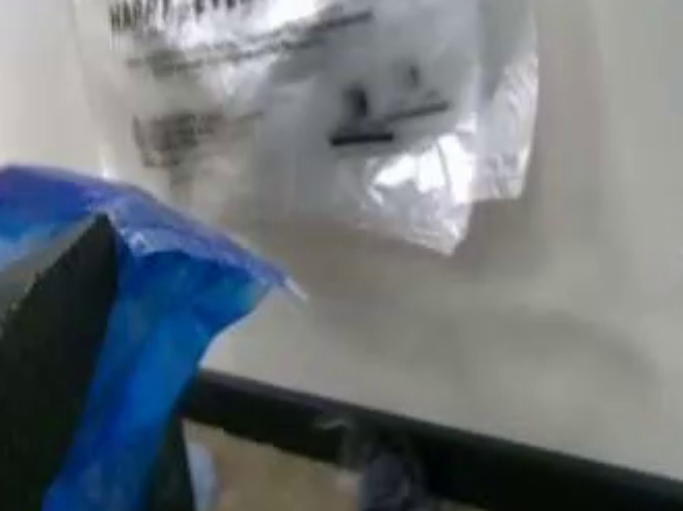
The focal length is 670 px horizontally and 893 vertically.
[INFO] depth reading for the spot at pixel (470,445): 51.2 centimeters
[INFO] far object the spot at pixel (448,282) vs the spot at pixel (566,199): the spot at pixel (448,282)
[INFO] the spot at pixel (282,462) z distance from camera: 61.6 centimeters
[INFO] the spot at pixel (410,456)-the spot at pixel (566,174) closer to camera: the spot at pixel (566,174)
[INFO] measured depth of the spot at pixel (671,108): 36.8 centimeters
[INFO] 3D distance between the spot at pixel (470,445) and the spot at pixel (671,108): 23.6 centimeters
